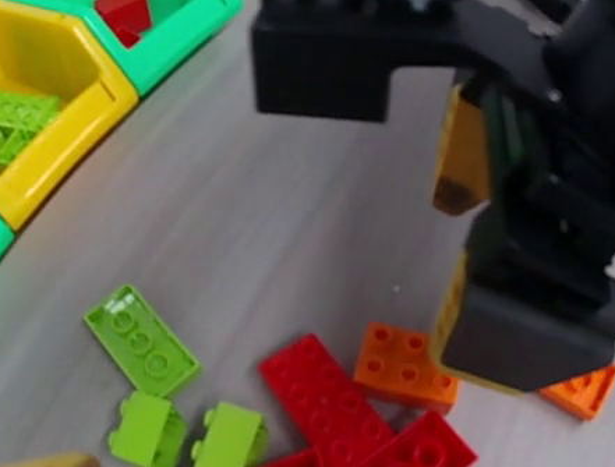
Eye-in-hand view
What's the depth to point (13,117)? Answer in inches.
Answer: It's about 14.3 inches away.
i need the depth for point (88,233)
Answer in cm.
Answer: I'd say 33.4 centimetres.
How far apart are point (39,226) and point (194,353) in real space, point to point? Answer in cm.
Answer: The distance is about 13.9 centimetres.
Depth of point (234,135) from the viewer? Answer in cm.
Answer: It's about 37.4 centimetres away.
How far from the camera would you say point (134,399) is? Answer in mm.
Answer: Around 243 millimetres.
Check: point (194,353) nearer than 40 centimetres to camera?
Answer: yep
